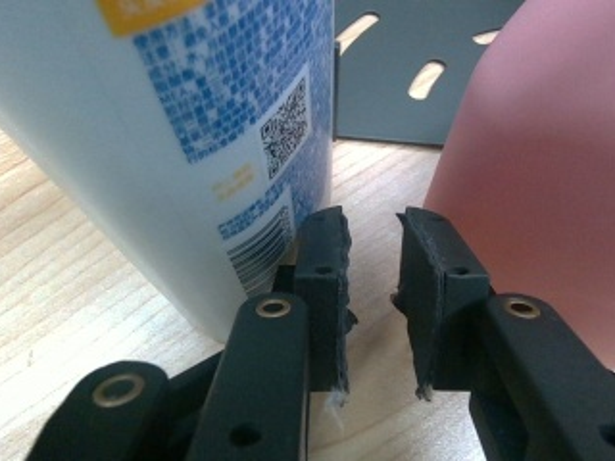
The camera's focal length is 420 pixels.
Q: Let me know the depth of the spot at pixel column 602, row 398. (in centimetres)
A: 5.0 centimetres
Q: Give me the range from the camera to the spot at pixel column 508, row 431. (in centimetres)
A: 6.4 centimetres
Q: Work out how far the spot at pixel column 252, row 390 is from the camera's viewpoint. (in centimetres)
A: 5.5 centimetres
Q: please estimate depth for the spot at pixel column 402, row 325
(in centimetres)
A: 11.7 centimetres
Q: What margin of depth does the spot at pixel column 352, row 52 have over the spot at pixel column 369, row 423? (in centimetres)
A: 6.5 centimetres
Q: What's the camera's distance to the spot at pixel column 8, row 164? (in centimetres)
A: 15.1 centimetres
